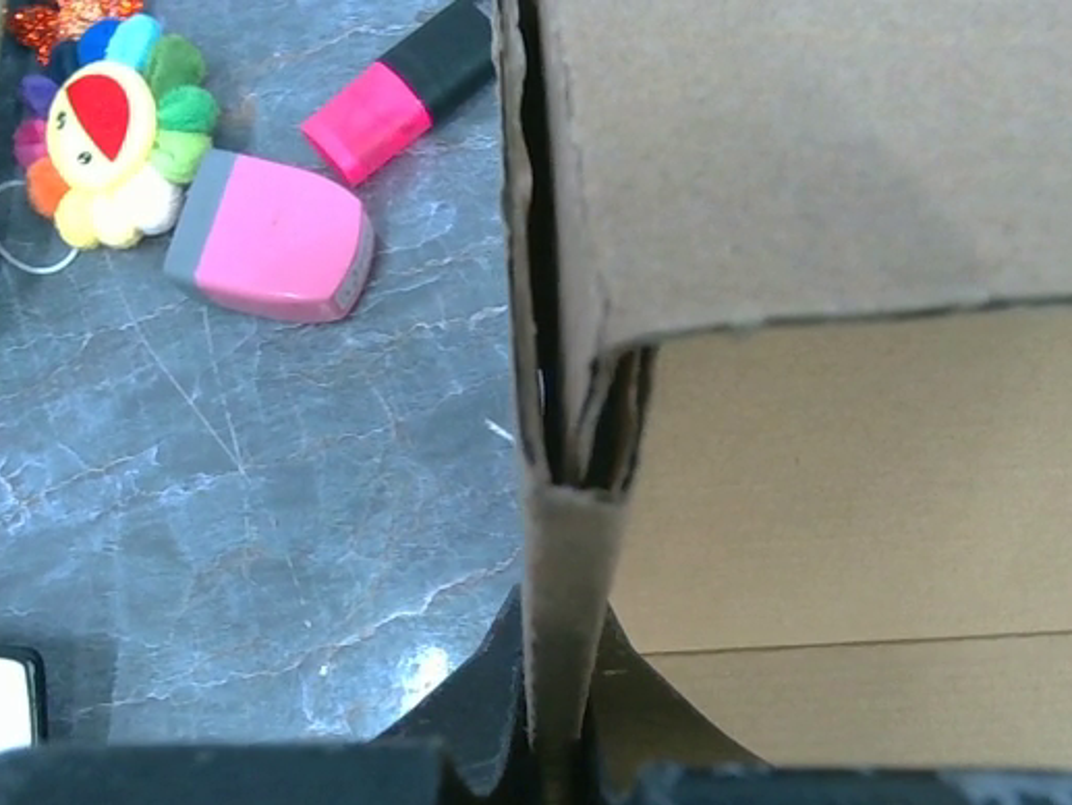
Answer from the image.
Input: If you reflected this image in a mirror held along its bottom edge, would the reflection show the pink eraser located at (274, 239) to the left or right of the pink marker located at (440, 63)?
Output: Left
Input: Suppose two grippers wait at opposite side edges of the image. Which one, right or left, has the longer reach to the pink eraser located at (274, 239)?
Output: Right
